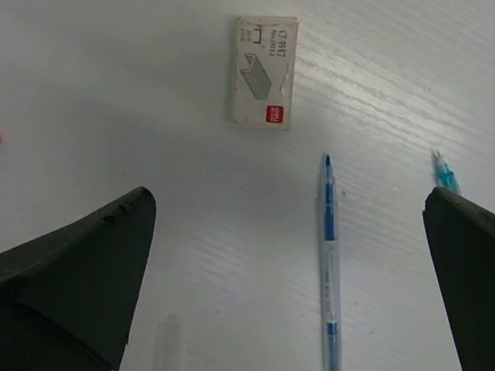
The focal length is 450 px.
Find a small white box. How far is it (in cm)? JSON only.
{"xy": [264, 38], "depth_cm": 21.6}
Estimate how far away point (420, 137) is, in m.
0.243
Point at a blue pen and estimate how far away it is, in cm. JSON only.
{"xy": [330, 247], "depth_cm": 24.1}
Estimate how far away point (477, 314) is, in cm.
10.6
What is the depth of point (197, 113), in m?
0.233
